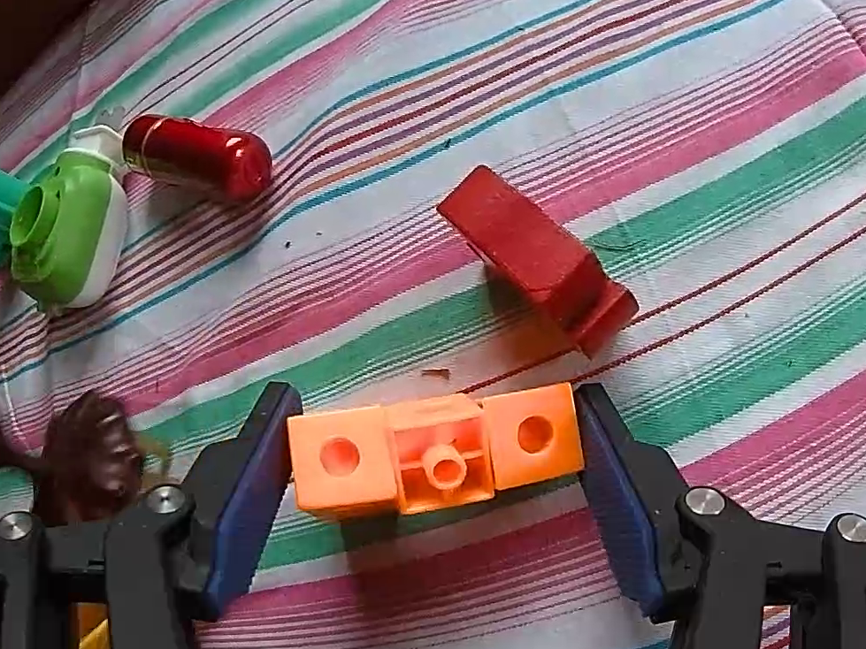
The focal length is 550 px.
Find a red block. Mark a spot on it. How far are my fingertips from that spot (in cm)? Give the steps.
Where the fingertips would meet: pixel (436, 397), depth ≈ 12.9 cm
Red block: pixel (539, 259), depth ≈ 10.9 cm
Forward = object depth − fingertip depth = 10.9 − 12.9 = -2.0 cm
Right of the fingertips ≈ 2.1 cm
Down from the fingertips ≈ -3.4 cm
Straight-line distance = √(forward² + right² + down²) = √((-2.0)² + 2.1² + (-3.4)²) = 4.5 cm
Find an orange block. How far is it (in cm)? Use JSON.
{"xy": [437, 458], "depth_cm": 9.8}
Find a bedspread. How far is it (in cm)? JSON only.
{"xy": [702, 3], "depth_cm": 14.6}
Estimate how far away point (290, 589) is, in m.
0.128
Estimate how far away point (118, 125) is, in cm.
23.0
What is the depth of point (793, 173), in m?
0.121
